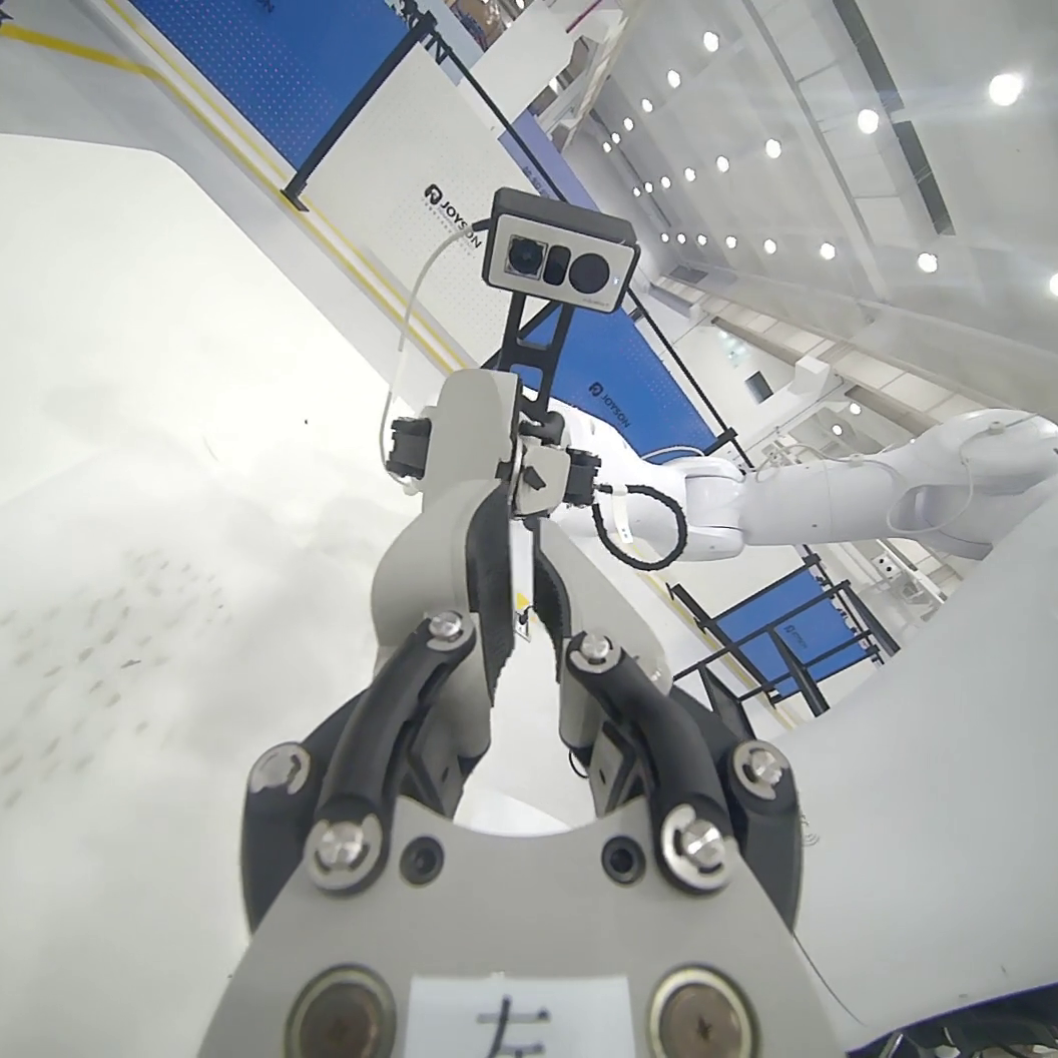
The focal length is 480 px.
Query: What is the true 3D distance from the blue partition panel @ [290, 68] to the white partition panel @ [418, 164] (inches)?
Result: 32.5 inches
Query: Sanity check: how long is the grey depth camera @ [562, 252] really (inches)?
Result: 2.5 inches
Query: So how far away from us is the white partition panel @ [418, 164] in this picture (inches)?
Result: 106.1 inches
